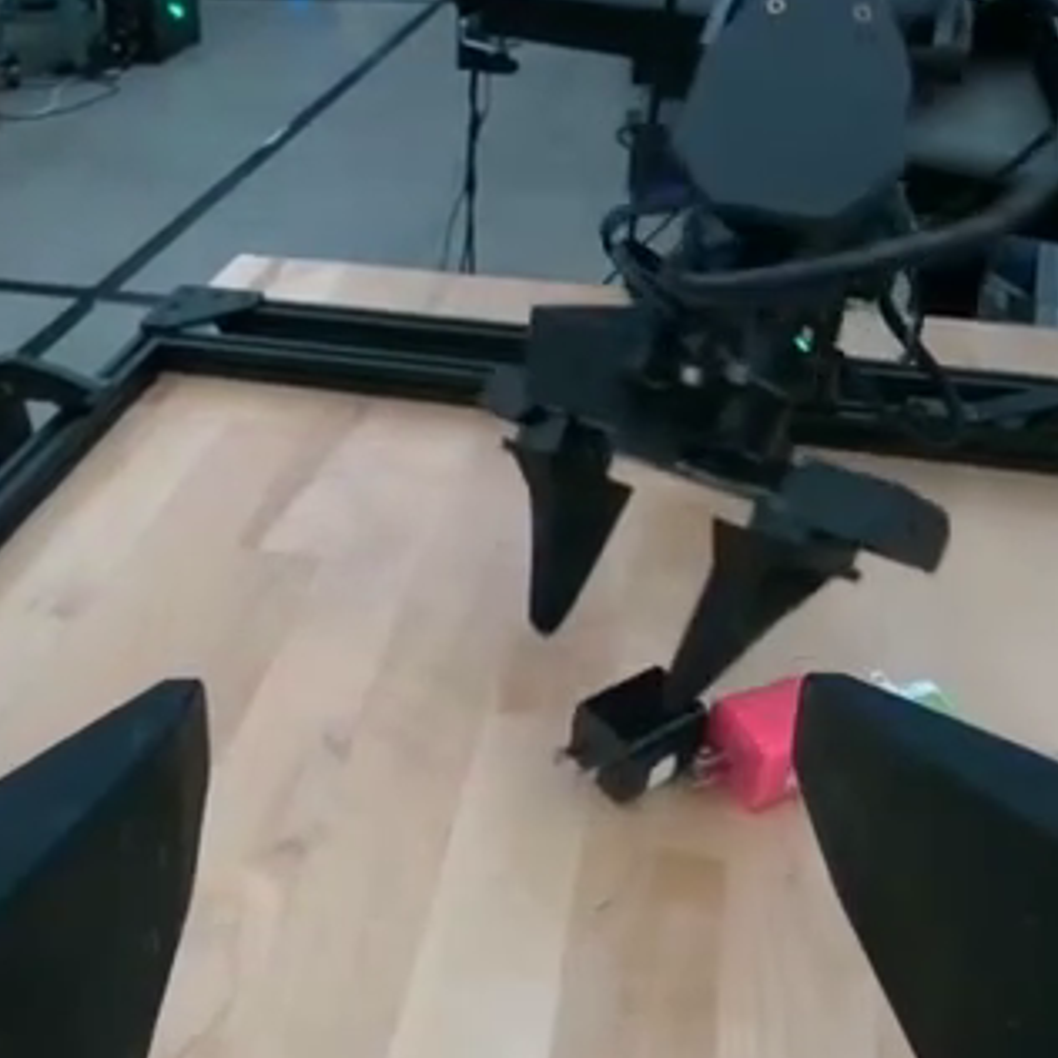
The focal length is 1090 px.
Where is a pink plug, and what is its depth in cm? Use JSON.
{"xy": [758, 714], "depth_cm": 38.9}
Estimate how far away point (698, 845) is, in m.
0.381
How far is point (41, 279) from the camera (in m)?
2.885
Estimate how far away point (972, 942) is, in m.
0.078
